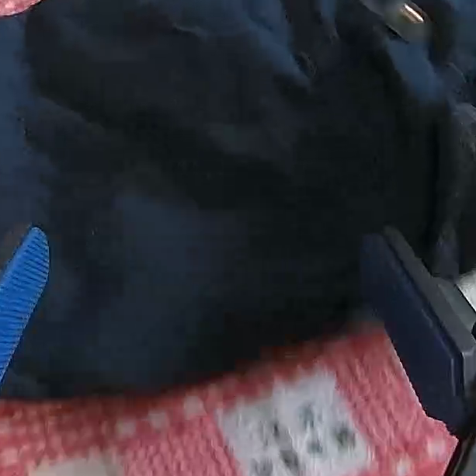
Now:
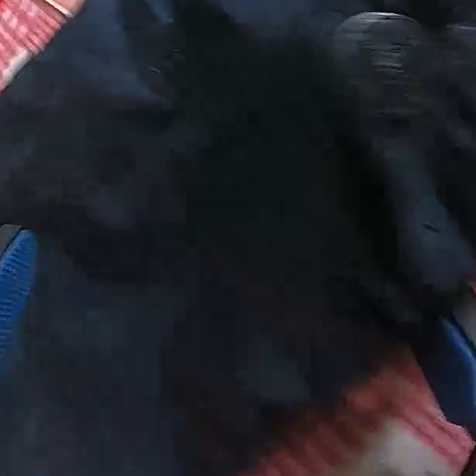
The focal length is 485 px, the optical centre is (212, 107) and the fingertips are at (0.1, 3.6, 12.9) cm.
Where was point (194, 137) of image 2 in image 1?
[323, 125]
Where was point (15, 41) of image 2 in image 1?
out of view
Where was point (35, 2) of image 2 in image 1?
out of view
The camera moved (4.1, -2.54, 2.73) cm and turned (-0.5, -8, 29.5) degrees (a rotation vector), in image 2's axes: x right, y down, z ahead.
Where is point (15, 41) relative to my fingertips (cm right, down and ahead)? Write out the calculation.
In image 1: out of view, so can't triangulate
Estimated depth: about 21.1 cm
Right of the camera: about -9.1 cm
Down from the camera: about -3.1 cm
Offset = (right, down, depth) - fingertips = (-9.1, -3.1, 21.1) - (0.1, 3.6, 12.9) = (-9.2, -6.7, 8.2) cm
Between the fingers? no
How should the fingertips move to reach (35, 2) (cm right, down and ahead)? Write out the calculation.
In image 1: out of view, so can't triangulate
Estimated depth: about 21.2 cm
Right of the camera: about -8.3 cm
Down from the camera: about -4.9 cm
Offset = (right, down, depth) - fingertips = (-8.3, -4.9, 21.2) - (0.1, 3.6, 12.9) = (-8.4, -8.5, 8.3) cm
Between the fingers? no
